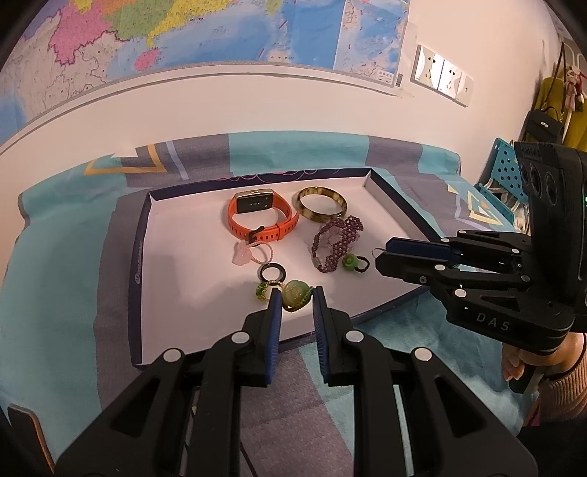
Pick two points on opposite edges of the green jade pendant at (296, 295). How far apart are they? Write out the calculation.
Real size ≈ 1.7 cm
Endpoints: (295, 279), (298, 309)
Size in the image = √((298 − 295)² + (309 − 279)²) = 30 px
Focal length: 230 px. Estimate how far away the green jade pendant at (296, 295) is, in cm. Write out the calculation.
Depth = focal length × real size / size in the image = 230 × 1.7 / 30 = 13.0 cm
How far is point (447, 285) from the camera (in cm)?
10.8
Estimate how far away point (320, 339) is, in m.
0.082
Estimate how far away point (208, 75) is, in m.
0.232
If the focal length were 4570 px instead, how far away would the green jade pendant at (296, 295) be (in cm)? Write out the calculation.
Depth = focal length × real size / size in the image = 4570 × 1.7 / 30 = 259.0 cm
